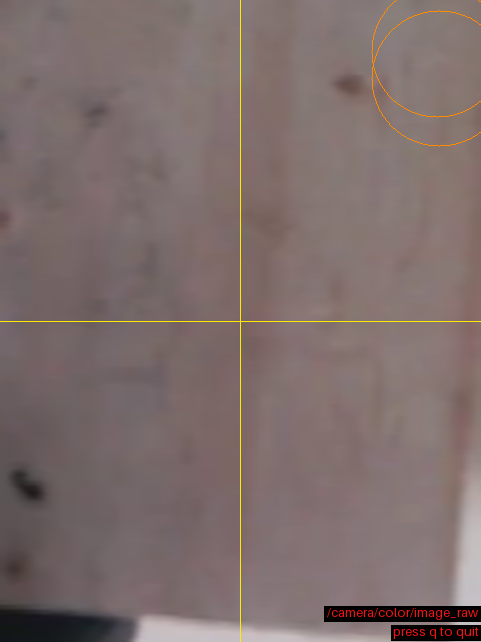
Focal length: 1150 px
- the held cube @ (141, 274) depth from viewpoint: 0.102 meters
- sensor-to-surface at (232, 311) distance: 0.101 meters
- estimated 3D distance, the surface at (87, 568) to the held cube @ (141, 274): 0.025 meters
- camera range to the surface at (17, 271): 0.103 meters
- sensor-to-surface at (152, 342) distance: 0.102 meters
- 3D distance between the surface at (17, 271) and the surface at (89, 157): 0.012 meters
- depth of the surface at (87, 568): 0.101 meters
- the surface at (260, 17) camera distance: 0.103 meters
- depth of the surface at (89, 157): 0.103 meters
